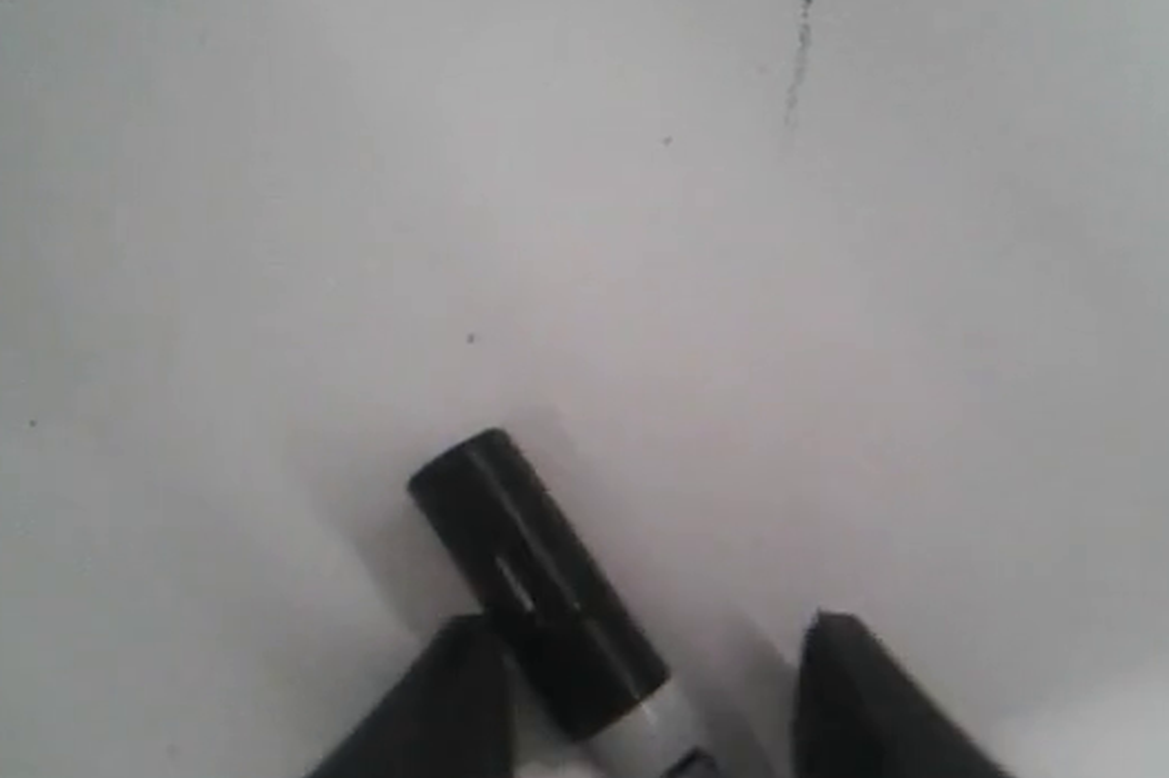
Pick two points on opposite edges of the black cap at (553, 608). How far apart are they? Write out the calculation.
Physical size ≈ 3.7 cm
Edge pixels: (448, 452), (624, 714)
Size in the image = sqrt((624 - 448)^2 + (714 - 452)^2) = 316 px
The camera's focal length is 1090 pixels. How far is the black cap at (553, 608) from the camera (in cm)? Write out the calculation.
Distance = focal length * physical size / size in the image = 1090 * 3.7 / 316 = 12.8 cm
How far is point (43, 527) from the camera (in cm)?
13.9
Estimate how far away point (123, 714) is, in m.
0.136
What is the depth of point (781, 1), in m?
0.150
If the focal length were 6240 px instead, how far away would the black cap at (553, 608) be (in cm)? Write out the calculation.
Distance = focal length * physical size / size in the image = 6240 * 3.7 / 316 = 73.1 cm
